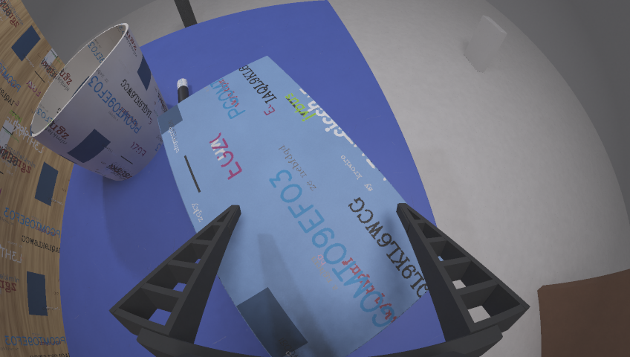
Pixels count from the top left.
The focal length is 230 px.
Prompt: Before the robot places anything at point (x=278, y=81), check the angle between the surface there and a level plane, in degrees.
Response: 0 deg.

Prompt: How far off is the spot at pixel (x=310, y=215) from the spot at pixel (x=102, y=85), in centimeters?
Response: 23.5 cm.

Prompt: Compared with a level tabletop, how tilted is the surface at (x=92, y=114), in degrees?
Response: 86 deg.

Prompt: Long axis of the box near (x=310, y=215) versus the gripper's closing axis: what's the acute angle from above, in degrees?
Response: 55 deg.

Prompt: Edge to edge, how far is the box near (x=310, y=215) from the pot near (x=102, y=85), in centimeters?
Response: 6.3 cm.

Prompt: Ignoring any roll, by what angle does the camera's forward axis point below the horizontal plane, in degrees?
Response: 66 deg.

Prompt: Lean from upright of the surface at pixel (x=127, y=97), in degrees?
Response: 5 deg.

